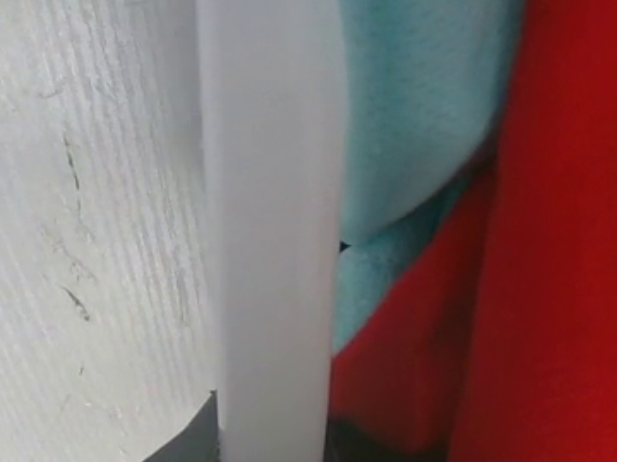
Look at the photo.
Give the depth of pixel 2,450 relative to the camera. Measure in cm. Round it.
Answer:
about 21cm
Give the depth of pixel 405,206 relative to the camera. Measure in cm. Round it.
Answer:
about 13cm
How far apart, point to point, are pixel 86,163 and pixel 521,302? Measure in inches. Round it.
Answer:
about 4in
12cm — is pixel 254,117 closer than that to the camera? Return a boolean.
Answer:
true
